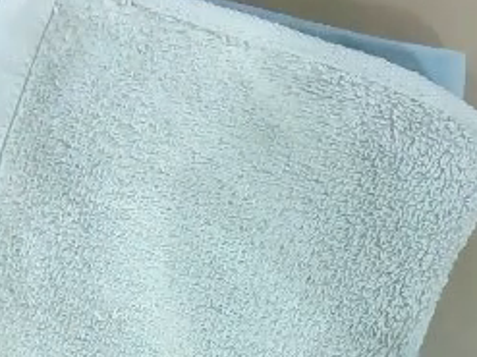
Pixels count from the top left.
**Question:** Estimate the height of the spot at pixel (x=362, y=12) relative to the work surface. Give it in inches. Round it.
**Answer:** 0 inches

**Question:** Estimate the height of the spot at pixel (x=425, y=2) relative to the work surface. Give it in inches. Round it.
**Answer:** 0 inches

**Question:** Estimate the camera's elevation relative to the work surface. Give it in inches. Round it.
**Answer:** 10 inches

